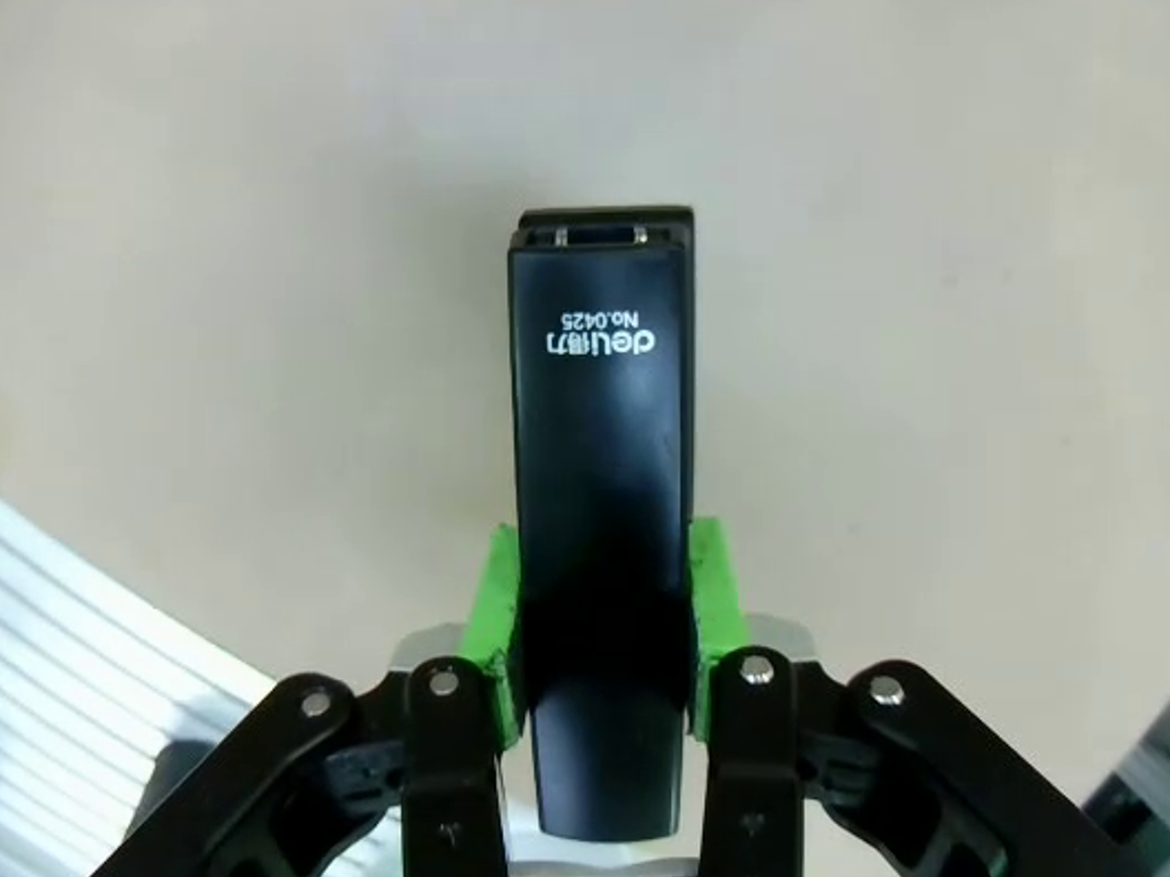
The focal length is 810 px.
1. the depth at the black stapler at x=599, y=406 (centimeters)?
12.4
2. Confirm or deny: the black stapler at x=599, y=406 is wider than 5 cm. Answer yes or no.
No.
